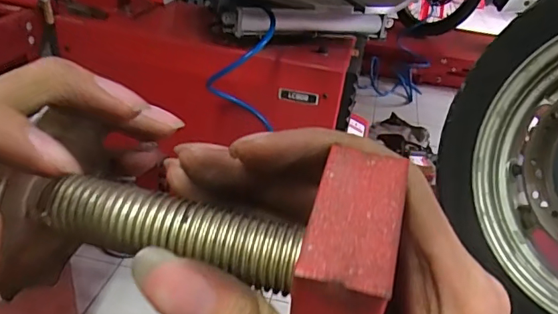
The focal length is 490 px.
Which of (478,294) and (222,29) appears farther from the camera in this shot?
(222,29)

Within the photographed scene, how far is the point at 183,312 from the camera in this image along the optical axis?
113 millimetres

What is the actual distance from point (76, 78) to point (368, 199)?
0.265ft

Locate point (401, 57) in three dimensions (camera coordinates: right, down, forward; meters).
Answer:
(0.668, -0.545, 2.686)

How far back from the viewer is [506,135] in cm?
59.5

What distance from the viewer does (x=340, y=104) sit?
1279mm

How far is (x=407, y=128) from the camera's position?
2.248m

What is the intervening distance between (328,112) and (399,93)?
147.7 cm

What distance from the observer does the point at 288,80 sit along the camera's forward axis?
4.116 ft

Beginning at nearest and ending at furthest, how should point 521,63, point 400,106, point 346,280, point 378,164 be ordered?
point 346,280
point 378,164
point 521,63
point 400,106

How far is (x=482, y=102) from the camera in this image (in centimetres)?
59.8

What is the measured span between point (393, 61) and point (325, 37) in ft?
4.877

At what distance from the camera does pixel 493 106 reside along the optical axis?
23.28 inches

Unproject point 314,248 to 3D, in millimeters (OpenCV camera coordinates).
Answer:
(7, 19, 102)

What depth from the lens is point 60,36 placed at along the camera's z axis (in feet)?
4.364

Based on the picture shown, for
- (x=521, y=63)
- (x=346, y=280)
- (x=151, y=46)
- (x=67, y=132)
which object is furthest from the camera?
(x=151, y=46)

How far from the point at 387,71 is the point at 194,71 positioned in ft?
4.882

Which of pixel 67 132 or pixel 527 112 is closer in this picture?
pixel 67 132

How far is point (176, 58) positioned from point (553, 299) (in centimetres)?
119.6

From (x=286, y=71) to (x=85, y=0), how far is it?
0.615 m

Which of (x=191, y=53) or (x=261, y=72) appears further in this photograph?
(x=191, y=53)

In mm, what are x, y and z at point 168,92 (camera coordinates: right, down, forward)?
(-332, -196, 1504)

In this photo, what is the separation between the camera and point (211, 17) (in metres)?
1.284
